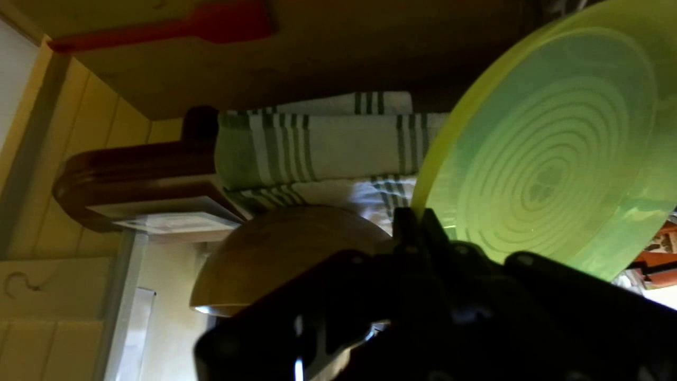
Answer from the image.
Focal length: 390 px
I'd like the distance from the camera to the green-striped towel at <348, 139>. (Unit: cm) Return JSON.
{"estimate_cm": 37.2}

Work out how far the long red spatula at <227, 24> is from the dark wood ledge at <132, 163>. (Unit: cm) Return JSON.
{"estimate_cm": 19.7}

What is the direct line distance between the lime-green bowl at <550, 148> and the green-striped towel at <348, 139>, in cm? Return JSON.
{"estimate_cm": 20.5}

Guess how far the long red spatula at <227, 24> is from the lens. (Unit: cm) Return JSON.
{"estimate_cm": 41.9}

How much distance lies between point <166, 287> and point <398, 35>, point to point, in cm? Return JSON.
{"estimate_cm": 217.7}

